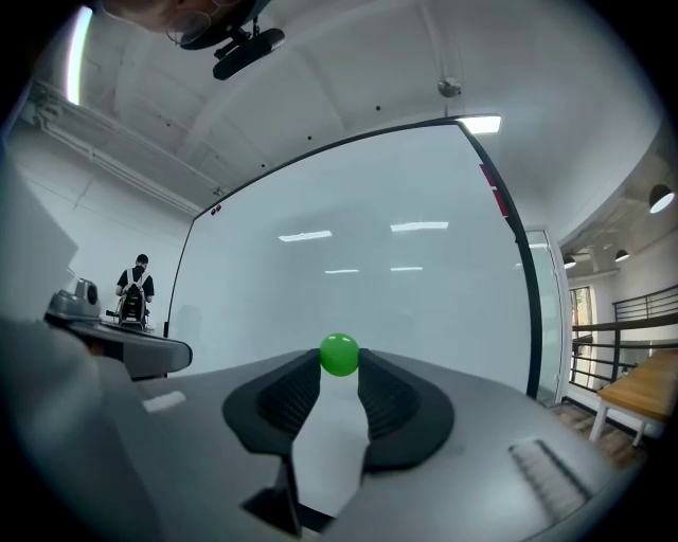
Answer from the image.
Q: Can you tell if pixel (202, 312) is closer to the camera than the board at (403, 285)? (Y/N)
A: N.
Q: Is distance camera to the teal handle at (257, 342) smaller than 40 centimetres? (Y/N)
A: No teal handle visible.
